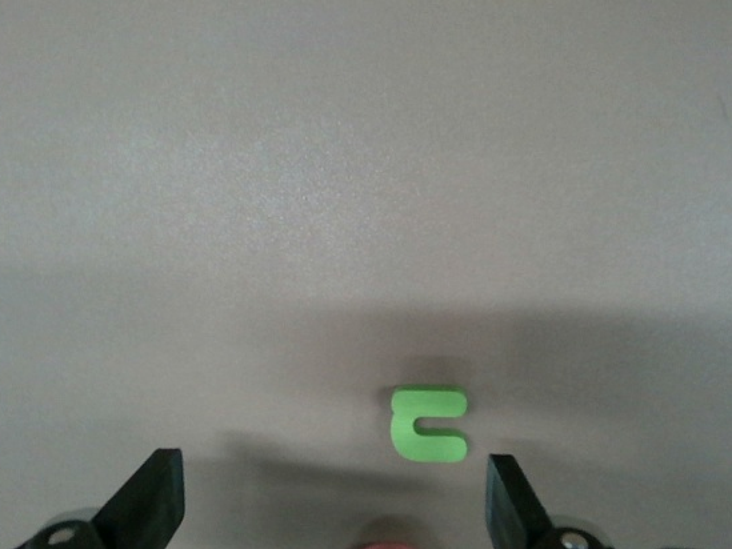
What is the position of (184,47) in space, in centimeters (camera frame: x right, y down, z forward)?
(-6.3, -7.8, 17.9)

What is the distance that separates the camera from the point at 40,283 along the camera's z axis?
18.3 centimetres

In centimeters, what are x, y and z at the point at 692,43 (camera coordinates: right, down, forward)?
(10.5, -7.4, 16.5)

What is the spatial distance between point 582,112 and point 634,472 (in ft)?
0.39

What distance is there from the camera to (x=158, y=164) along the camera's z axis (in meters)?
0.18

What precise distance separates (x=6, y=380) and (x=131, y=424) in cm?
4.9

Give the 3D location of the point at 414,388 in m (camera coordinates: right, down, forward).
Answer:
(0.016, 0.037, 0.168)

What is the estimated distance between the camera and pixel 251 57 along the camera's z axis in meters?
0.18

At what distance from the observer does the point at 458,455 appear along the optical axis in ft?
0.54

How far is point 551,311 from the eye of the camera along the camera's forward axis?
6.64 inches

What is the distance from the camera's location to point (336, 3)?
6.87 inches

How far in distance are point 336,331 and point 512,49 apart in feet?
0.36

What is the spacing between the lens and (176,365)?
0.18 m

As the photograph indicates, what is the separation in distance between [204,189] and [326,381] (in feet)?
0.26

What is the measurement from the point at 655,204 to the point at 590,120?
0.03 m

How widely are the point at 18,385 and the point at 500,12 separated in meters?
0.21

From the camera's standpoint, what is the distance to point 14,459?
18.4cm

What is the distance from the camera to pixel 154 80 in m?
0.18
